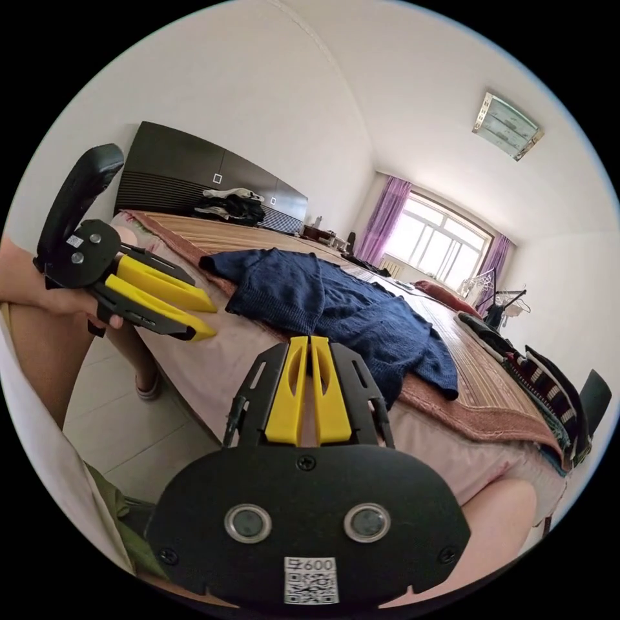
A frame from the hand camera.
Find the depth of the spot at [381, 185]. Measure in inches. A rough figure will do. around 193 in
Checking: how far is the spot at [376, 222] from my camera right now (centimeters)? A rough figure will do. around 524 cm
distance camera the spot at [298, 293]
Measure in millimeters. around 414 mm
